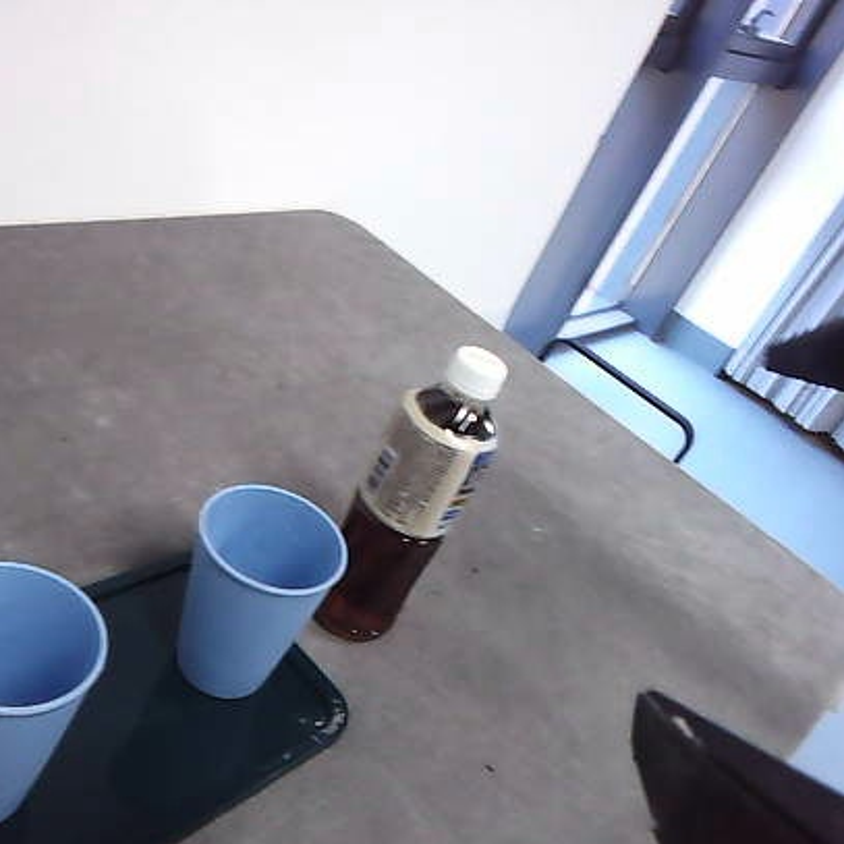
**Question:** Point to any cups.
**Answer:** 3,687

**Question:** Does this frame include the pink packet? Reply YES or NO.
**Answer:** NO

